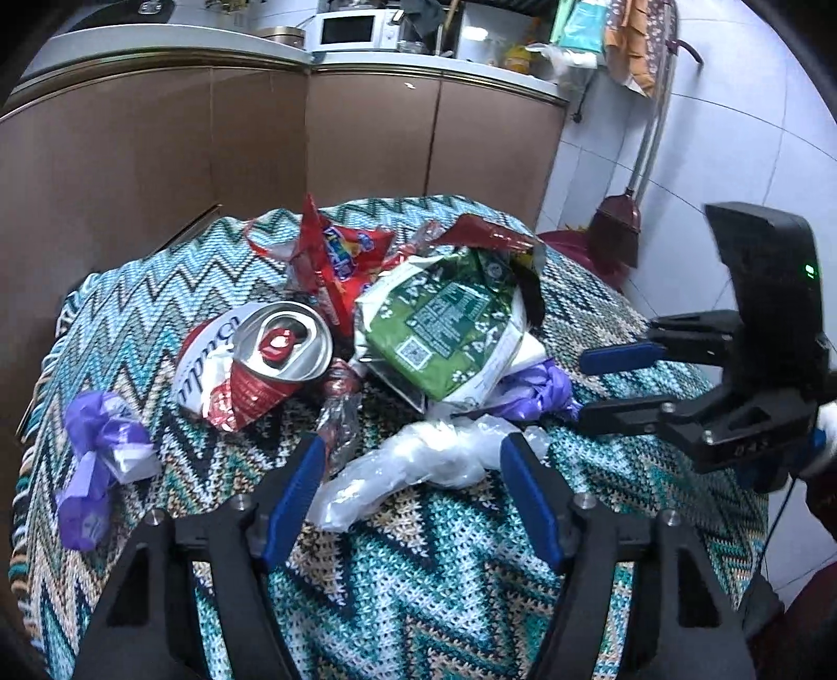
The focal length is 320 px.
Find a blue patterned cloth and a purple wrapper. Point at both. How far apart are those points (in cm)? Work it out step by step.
Blue patterned cloth: at (437, 586), depth ≈ 11.5 cm
Purple wrapper: at (530, 393), depth ≈ 17.7 cm
Difference across the image ≈ 9.8 cm
Depth difference = 17.7 - 11.5 = 6.2 cm
Straight-line distance = √(difference across the image² + depth difference²) = √(9.8² + 6.2²) = 11.6 cm
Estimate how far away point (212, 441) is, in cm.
14.7
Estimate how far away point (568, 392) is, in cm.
17.5
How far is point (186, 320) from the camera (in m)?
0.210
